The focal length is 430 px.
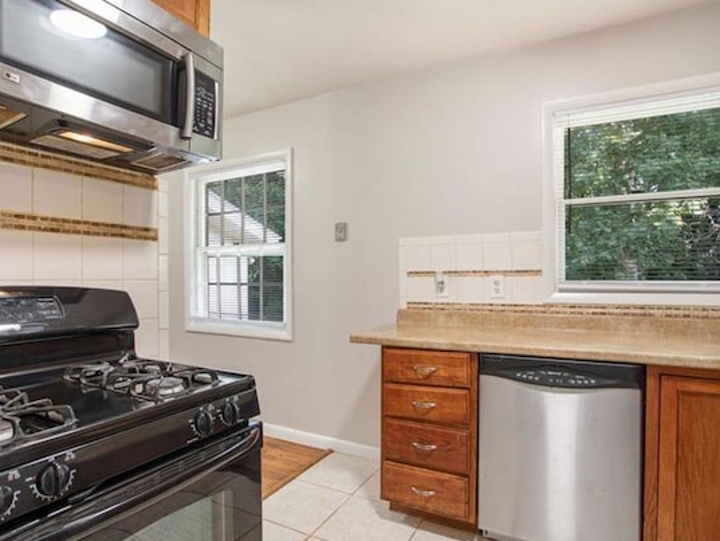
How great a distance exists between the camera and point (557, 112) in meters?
2.26

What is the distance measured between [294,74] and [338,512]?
2459 millimetres

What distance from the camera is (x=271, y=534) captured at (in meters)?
1.87

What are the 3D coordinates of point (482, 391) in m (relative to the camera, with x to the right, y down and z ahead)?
(0.51, 0.51, 1.78)

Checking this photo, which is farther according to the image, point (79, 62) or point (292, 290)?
point (292, 290)

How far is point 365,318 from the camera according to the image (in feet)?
8.90

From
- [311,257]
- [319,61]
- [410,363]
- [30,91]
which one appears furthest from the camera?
[311,257]

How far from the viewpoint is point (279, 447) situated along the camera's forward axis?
9.35ft

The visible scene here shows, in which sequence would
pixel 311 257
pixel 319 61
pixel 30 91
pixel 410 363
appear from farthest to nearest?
pixel 311 257 > pixel 319 61 > pixel 410 363 > pixel 30 91

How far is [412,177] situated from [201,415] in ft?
6.35

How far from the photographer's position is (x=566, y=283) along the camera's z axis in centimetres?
225

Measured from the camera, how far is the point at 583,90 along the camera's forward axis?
2207mm

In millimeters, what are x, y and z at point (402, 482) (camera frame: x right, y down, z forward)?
(195, 971, 1940)

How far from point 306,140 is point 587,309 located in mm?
2022

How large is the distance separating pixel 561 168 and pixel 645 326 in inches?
34.9

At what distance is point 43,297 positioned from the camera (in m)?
1.20

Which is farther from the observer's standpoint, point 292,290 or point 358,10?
point 292,290

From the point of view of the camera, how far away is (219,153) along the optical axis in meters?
1.52

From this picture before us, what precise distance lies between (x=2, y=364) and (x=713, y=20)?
3.04m

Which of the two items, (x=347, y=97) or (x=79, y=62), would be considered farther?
(x=347, y=97)

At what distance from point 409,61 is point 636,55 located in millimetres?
1128

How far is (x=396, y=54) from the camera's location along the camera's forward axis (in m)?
2.39

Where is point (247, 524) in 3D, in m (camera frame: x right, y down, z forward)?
(-0.31, 0.70, 1.15)
